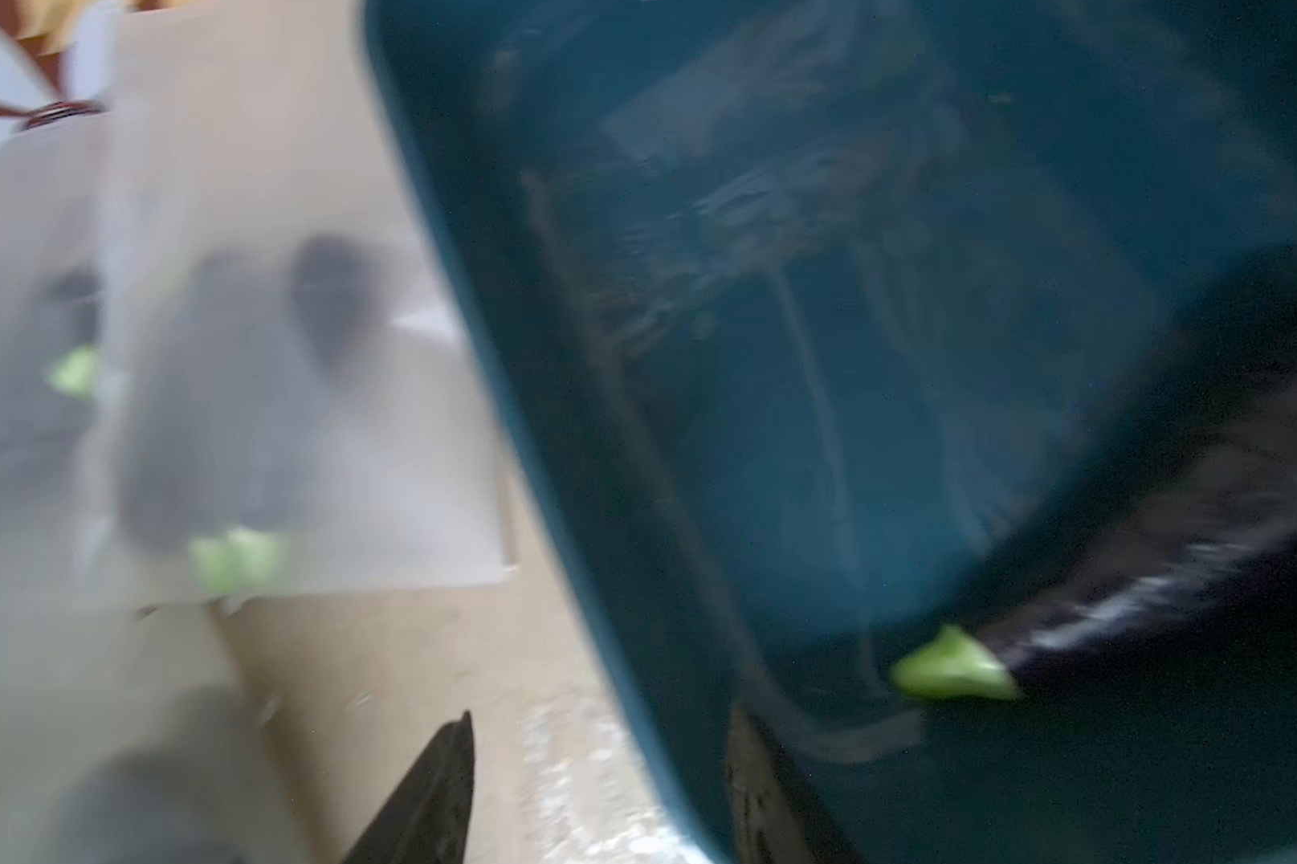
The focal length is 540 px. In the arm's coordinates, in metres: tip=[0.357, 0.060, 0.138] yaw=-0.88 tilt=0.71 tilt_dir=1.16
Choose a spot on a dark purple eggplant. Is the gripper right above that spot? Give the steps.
Dark purple eggplant: at (1180, 539)
Going straight down, the gripper lands at: (701, 648)
Offset right in the picture ≈ 0.127 m
Offset up in the picture ≈ 0.035 m
Picture right, in the arm's axes = (cos(yaw), sin(yaw)) = (cos(-0.88), sin(-0.88)) = (0.637, -0.771)
Picture up, in the arm's axes = (-sin(yaw), cos(yaw)) = (0.771, 0.637)
Move = offset right × picture right + offset up × picture up = 0.127 × (0.637, -0.771) + 0.035 × (0.771, 0.637) = (0.108, -0.076) m
New position = tip + move = (0.357, 0.060) + (0.108, -0.076) = (0.465, -0.016) m
Distance to move = √(0.108² + (-0.076)²) = 0.132 m
Lined up (within 0.02 m)? 0.132 ≥ 0.02, so no
